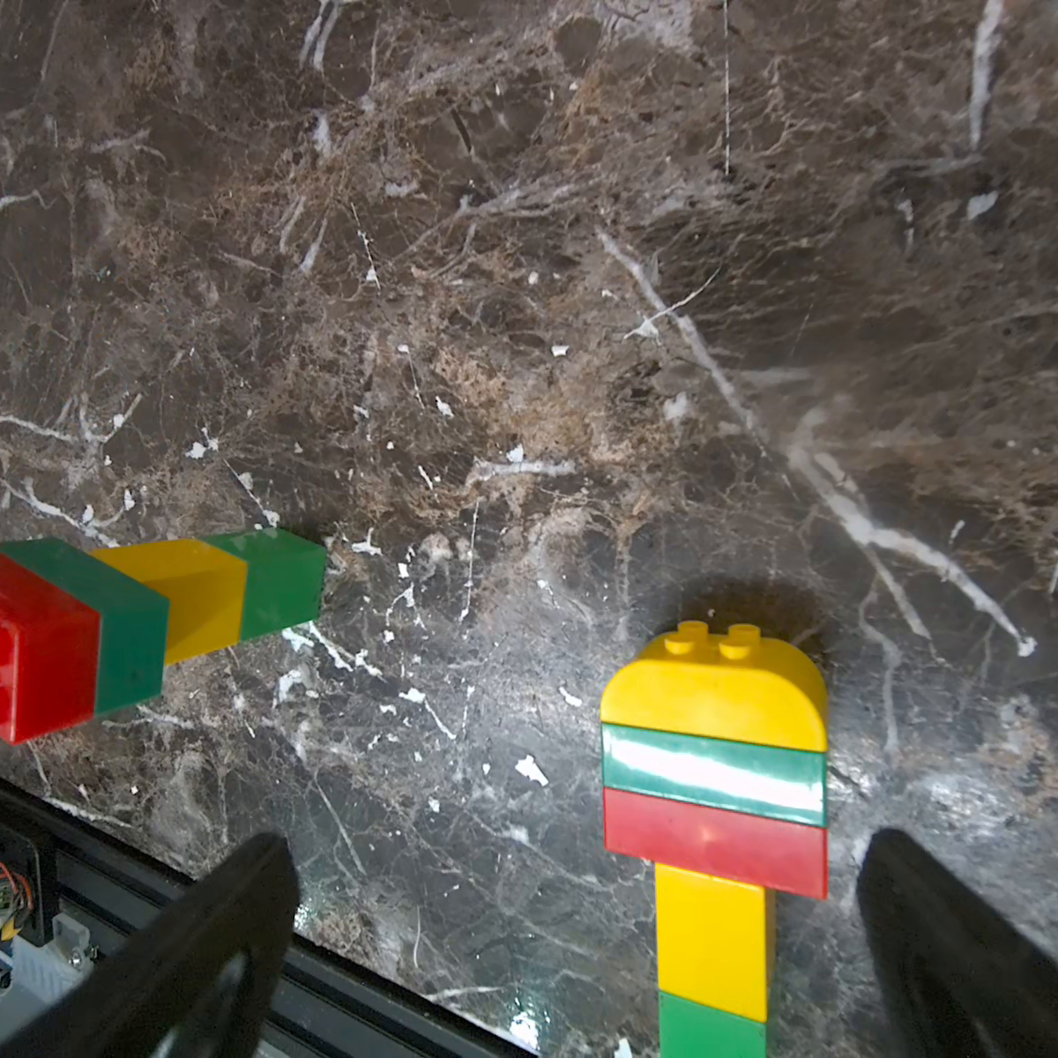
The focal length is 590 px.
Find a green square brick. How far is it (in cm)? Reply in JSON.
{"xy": [130, 607], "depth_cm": 17.8}
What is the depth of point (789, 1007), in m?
0.197
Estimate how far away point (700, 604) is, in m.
0.197
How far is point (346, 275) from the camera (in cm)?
24.4
